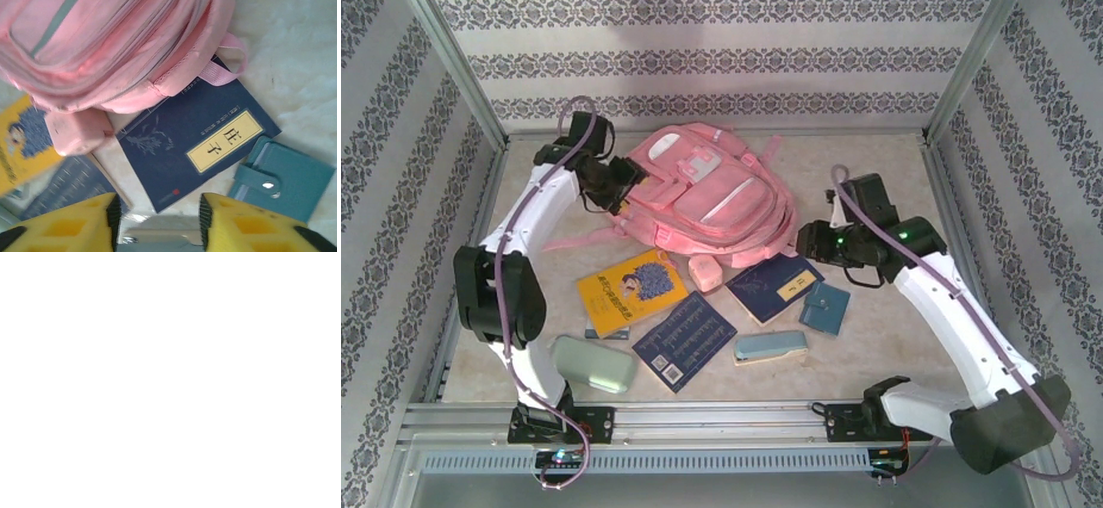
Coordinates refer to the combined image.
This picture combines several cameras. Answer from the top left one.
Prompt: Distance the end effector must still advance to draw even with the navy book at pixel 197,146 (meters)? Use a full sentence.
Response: To be level with the navy book at pixel 197,146, the gripper must still advance 0.170 meters.

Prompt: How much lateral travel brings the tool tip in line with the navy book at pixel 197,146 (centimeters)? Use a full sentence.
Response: The left/right displacement of the navy book at pixel 197,146 relative to the tool tip is 5.0 centimeters to the right.

